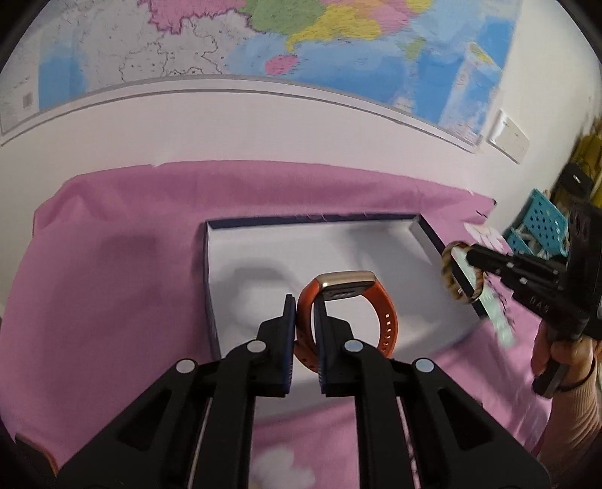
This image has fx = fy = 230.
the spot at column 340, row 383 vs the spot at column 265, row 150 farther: spot at column 265, row 150
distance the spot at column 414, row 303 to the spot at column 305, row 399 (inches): 6
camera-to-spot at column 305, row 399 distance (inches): 6
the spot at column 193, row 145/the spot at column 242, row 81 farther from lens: spot at column 193, row 145
